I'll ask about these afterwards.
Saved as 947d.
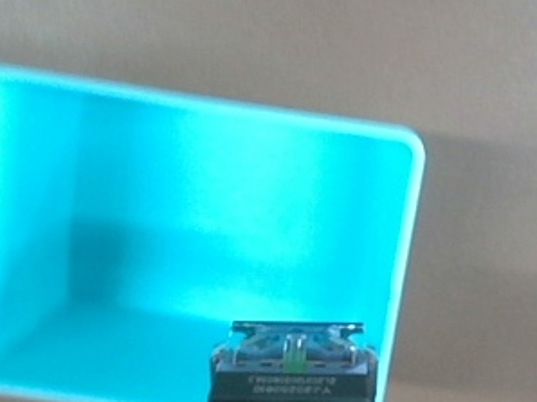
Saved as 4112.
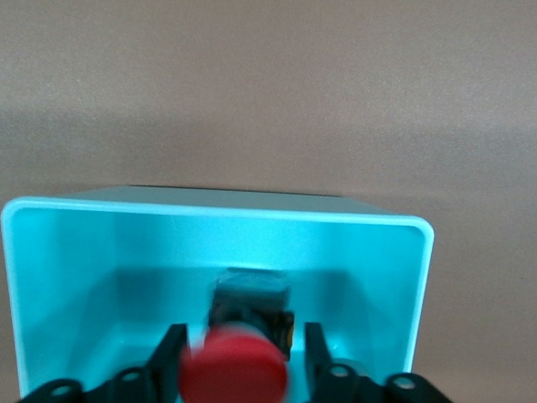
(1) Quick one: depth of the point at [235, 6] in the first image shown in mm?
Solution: Roughly 279 millimeters
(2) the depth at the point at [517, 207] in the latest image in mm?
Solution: Roughly 193 millimeters
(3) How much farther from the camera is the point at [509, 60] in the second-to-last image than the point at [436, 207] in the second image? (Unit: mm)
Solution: 81 millimeters
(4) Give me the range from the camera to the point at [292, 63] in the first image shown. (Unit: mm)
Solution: Roughly 281 millimeters
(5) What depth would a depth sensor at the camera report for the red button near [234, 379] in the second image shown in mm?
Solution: Roughly 122 millimeters
